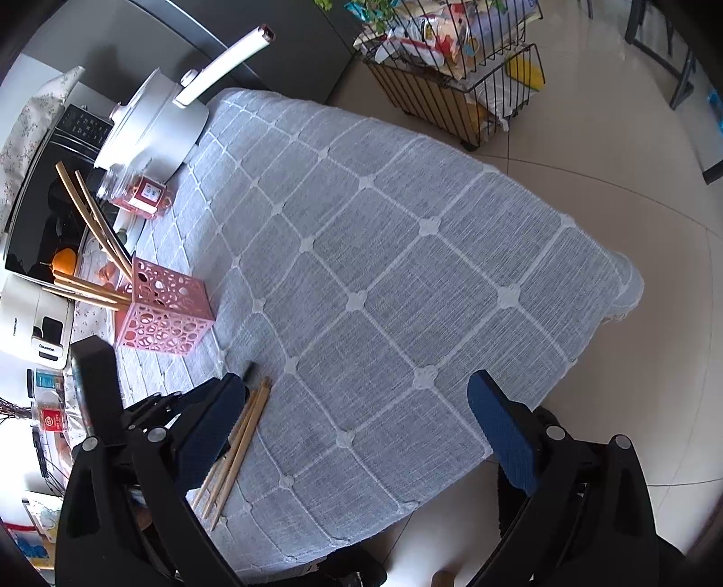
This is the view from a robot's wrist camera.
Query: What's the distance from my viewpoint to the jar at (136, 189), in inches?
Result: 13.1 in
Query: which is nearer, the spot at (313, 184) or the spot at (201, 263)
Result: the spot at (313, 184)
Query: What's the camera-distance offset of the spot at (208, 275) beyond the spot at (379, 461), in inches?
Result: 5.3 in
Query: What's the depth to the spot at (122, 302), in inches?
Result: 8.9 in
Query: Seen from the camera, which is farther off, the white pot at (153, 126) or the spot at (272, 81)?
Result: the spot at (272, 81)
